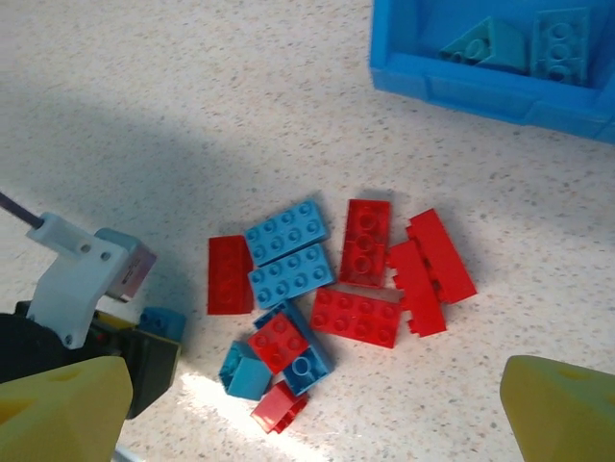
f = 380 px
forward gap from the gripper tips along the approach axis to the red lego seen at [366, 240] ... 180 mm.
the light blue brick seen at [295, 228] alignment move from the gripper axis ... Left 13 mm; down 56 mm.
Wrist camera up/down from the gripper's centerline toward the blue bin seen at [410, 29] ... Up.
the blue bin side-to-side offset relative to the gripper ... Right 74 mm.
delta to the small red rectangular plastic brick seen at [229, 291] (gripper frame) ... Left 67 mm; down 103 mm; forward 184 mm.
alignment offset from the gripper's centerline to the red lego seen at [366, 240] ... Right 40 mm; down 55 mm.
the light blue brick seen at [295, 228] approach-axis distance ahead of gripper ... 202 mm.
